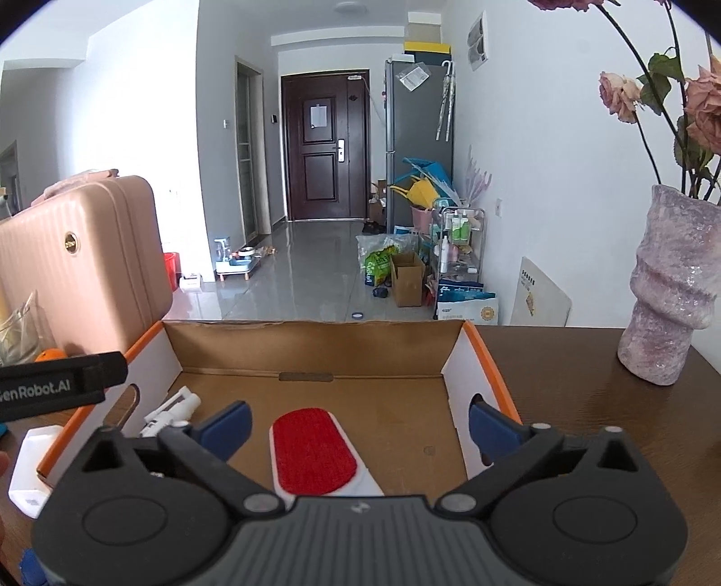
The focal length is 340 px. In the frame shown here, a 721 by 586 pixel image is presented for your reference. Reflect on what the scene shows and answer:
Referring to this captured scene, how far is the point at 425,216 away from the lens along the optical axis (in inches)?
89.87

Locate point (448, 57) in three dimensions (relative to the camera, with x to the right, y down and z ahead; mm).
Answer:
(726, -2237, 2059)

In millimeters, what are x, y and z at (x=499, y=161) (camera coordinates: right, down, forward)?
(698, -831, 1443)

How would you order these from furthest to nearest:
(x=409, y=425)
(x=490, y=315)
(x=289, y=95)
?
(x=289, y=95), (x=490, y=315), (x=409, y=425)

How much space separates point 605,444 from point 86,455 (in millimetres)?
133

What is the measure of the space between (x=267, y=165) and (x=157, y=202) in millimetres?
1669

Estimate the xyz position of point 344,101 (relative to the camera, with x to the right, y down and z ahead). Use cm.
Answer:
(-22.6, -292.2, 365.5)

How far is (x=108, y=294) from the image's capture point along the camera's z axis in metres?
0.309

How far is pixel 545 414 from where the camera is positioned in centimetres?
29.1

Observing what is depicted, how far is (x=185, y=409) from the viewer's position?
0.930ft

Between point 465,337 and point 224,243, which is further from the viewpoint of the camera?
point 224,243

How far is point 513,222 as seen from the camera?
1.341 metres

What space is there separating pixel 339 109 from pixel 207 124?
217.5 cm

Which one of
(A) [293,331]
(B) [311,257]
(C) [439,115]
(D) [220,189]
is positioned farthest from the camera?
(B) [311,257]

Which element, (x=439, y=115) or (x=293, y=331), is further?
(x=439, y=115)

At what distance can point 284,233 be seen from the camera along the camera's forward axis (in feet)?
13.141

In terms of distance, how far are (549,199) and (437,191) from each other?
1.338m

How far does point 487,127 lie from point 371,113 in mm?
2780

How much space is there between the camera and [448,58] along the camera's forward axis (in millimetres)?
2062

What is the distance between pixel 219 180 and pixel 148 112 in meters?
0.931

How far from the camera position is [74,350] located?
34.7cm

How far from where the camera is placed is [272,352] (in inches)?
13.26

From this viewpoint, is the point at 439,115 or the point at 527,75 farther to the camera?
the point at 439,115
